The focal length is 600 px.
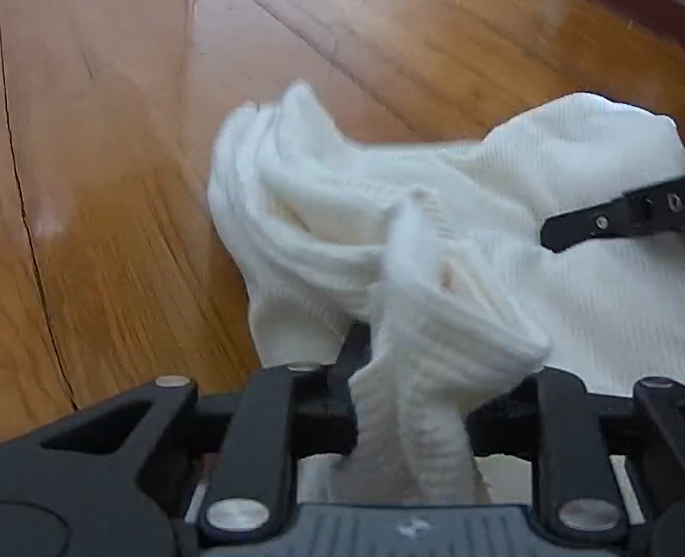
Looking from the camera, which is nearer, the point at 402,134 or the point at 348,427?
the point at 348,427

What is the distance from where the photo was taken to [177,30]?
0.502m

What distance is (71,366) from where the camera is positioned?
0.239 meters

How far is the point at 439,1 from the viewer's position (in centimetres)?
71.4

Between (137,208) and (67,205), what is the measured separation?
0.041m

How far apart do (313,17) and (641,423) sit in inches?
22.77

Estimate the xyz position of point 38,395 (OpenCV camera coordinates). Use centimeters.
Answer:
(-12.7, 5.0, 22.5)

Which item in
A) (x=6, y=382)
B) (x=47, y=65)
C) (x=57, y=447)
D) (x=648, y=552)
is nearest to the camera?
(x=648, y=552)

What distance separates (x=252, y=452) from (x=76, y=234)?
256 millimetres

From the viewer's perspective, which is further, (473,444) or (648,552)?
(473,444)

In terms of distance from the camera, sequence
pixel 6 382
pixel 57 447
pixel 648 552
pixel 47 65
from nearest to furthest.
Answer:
pixel 648 552 → pixel 57 447 → pixel 6 382 → pixel 47 65

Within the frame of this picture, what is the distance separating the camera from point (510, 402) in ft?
0.337

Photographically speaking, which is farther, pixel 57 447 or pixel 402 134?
pixel 402 134

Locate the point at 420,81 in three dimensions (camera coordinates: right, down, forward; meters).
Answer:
(0.068, -0.177, 0.518)

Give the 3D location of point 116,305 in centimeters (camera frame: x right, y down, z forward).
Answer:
(-10.7, 1.4, 27.0)

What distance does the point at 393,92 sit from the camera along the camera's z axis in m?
0.493

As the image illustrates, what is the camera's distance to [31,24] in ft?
1.526

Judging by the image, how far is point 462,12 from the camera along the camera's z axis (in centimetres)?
69.7

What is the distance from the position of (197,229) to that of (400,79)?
27.9 cm

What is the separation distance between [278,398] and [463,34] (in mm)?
632

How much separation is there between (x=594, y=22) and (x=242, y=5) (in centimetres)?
57.2

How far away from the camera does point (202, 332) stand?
0.270 m

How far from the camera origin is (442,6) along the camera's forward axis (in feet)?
2.278
